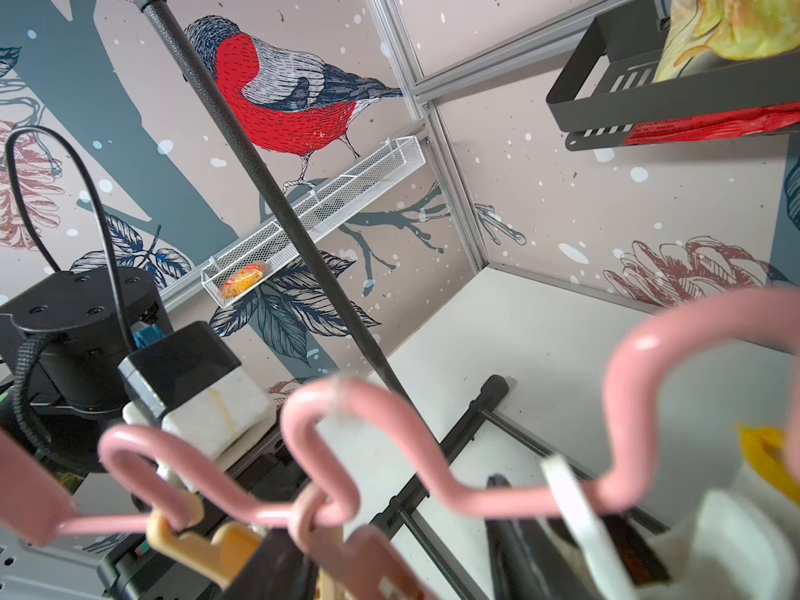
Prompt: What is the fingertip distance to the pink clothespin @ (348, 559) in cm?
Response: 2.1

